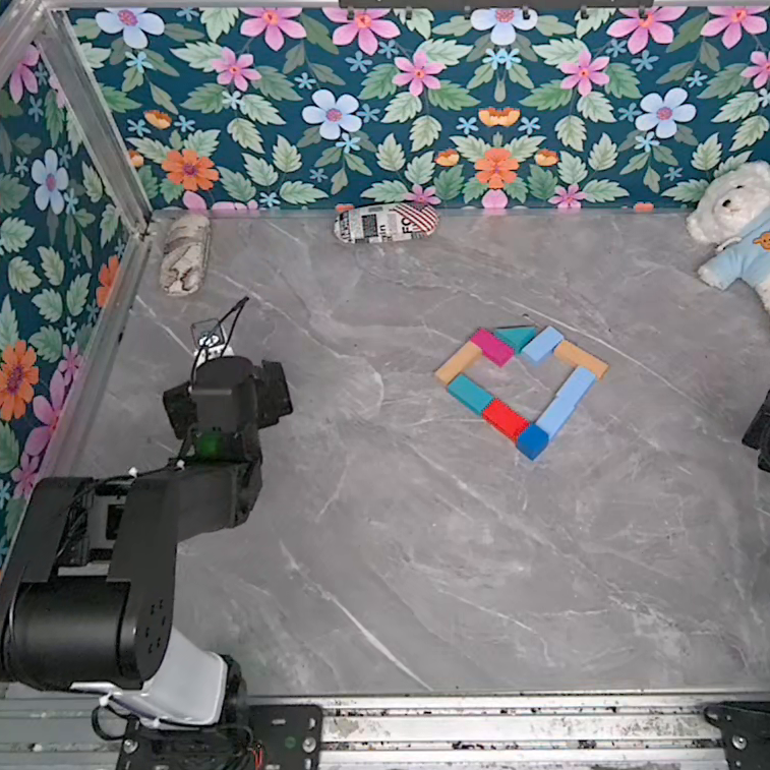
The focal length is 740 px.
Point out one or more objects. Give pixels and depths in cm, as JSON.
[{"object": "magenta rectangular block", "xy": [493, 348], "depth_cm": 105.0}, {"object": "teal rectangular block", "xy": [465, 388], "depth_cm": 101.7}, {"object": "white teddy bear blue shirt", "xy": [768, 240], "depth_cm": 107.2}]
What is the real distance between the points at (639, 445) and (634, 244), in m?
0.357
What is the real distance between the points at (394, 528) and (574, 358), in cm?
33.7
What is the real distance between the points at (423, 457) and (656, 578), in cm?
31.3
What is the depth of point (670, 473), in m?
0.941
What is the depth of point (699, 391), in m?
1.012
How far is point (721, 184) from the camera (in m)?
1.147
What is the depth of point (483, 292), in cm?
112.5
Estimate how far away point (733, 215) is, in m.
1.104
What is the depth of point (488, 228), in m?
1.207
